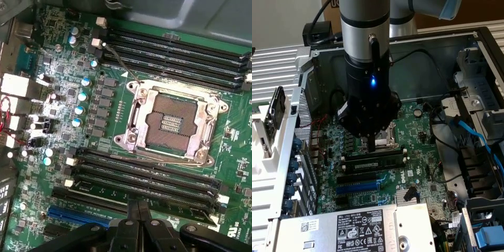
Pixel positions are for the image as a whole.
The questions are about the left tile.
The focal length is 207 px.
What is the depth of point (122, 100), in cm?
21.1
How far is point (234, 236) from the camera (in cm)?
20.8
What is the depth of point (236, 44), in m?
0.201
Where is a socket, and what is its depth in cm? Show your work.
Location: (171, 123)
Opposite edges: (129, 113), (212, 132)
Apparent size = √((212 - 129)² + (132 - 113)²) = 85 px
Physical size ≈ 8.4 cm
Depth = focal length × physical size / apparent size = 207 × 8.4 / 85 = 20.5 cm
